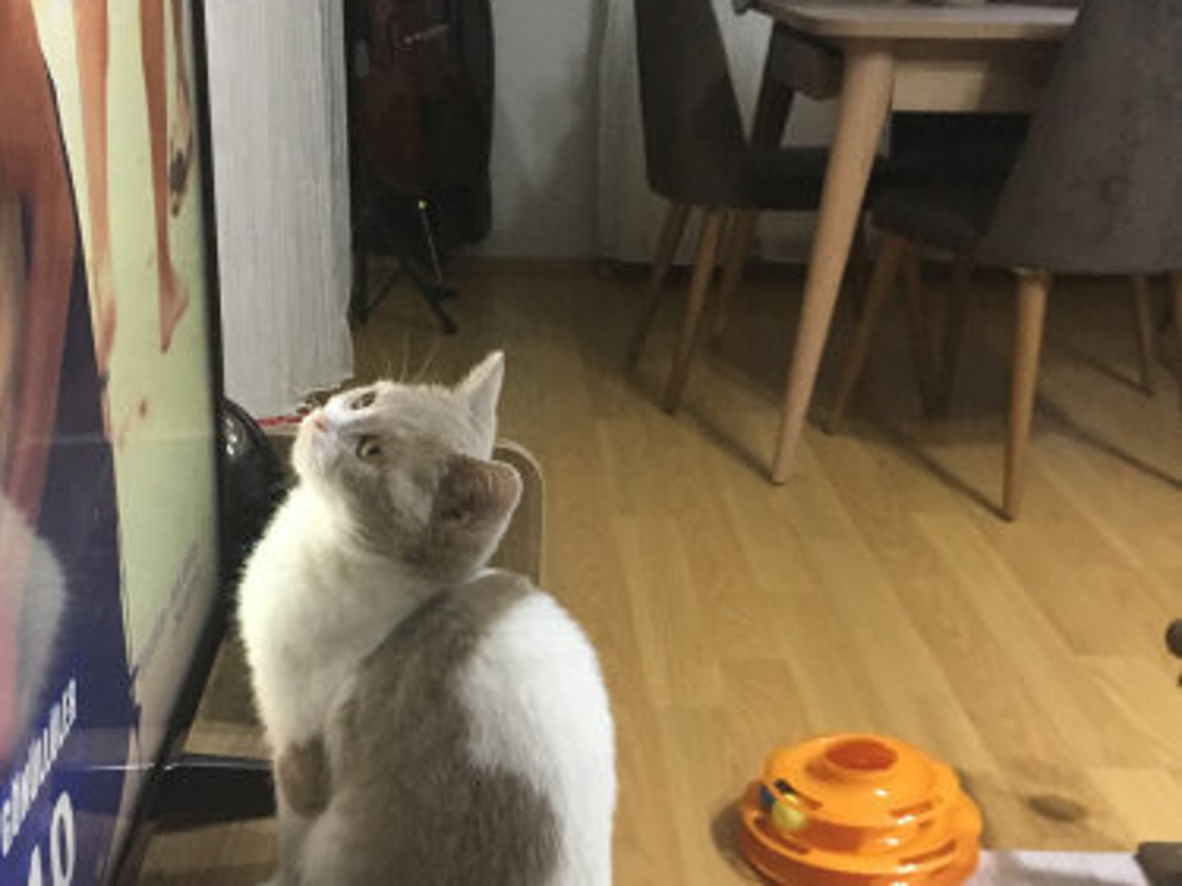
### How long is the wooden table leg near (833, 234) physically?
around 0.68 m

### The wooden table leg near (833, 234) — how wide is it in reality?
around 0.05 m

